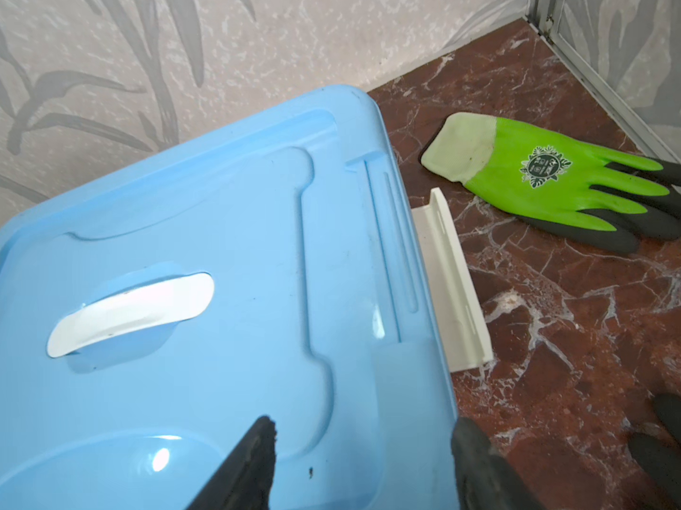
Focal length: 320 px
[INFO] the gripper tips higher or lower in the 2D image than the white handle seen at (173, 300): lower
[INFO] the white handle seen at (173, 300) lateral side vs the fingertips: left
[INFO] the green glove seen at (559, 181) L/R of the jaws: right
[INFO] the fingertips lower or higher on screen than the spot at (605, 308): lower
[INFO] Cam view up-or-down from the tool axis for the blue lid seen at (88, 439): down
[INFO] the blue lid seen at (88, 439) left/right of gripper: left
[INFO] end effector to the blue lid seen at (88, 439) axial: 4.4cm
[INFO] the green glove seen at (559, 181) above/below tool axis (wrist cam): up: 0.2cm
